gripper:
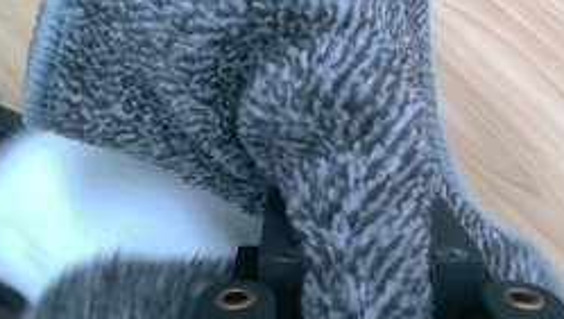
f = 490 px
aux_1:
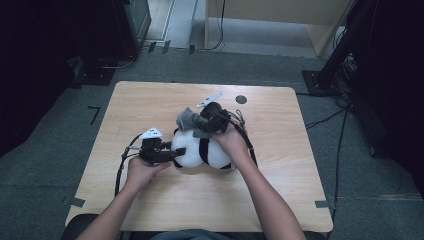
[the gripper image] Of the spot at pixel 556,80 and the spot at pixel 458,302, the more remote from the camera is the spot at pixel 556,80.
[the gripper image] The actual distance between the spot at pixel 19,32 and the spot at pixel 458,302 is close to 0.275 meters.
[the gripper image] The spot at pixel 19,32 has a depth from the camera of 0.273 meters.
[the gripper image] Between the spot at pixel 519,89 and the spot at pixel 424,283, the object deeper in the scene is the spot at pixel 519,89.
